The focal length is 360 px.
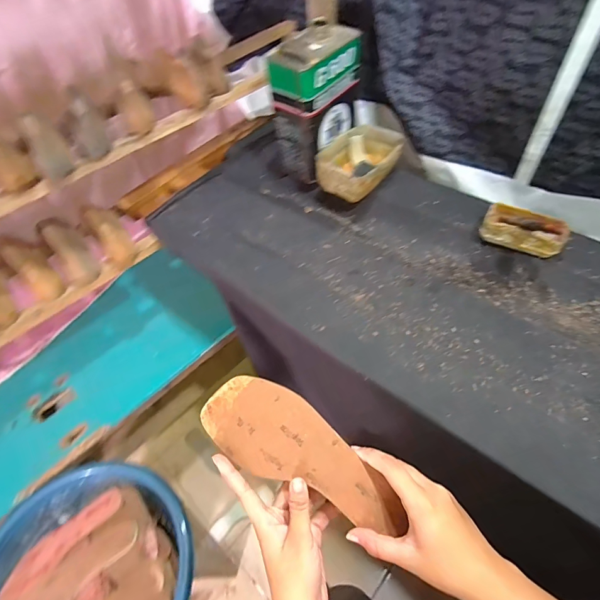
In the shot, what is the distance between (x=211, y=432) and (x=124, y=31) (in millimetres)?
963

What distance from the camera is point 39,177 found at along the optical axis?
554 millimetres

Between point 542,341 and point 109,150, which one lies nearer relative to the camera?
point 542,341

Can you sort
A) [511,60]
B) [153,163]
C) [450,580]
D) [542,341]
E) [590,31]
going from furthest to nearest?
1. [153,163]
2. [511,60]
3. [590,31]
4. [542,341]
5. [450,580]

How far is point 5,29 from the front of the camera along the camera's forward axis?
66.5 cm

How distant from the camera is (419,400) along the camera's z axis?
19.21 inches

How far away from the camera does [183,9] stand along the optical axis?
98.7 centimetres

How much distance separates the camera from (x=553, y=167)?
2.474 ft

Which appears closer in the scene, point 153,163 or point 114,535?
point 114,535

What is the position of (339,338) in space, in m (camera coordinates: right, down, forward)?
(0.062, 0.060, 0.558)

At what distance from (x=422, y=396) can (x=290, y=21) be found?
95.1 cm

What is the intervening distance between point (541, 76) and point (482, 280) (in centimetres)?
39.8

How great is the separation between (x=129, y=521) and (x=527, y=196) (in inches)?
43.27

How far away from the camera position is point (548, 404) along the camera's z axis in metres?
0.475

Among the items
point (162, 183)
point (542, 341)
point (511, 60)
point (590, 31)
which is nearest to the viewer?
point (542, 341)

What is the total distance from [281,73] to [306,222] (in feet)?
0.867

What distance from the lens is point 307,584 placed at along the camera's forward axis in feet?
0.997

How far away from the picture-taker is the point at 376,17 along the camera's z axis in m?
0.770

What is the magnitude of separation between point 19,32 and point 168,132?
360 mm

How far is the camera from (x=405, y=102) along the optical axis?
85.8cm

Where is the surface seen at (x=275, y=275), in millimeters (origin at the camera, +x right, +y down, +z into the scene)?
(-43, -43, 645)

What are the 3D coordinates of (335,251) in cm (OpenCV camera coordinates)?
(6.7, -9.0, 67.5)

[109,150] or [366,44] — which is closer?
[109,150]
